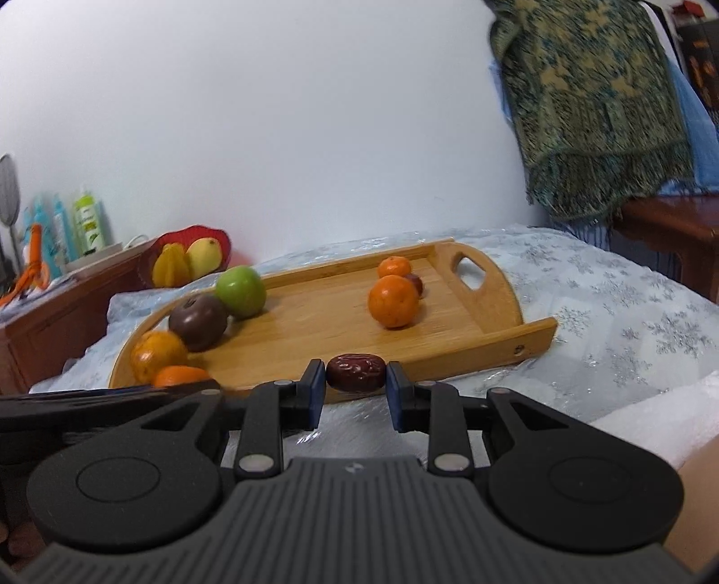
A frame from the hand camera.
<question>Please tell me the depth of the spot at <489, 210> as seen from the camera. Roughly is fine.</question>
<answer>About 0.75 meters from the camera.</answer>
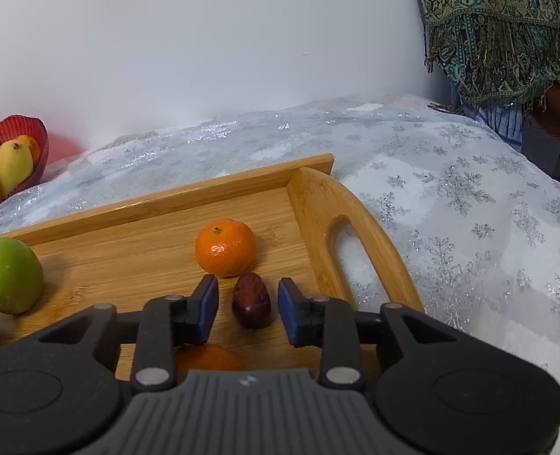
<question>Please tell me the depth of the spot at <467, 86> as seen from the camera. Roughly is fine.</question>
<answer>About 0.39 meters from the camera.</answer>
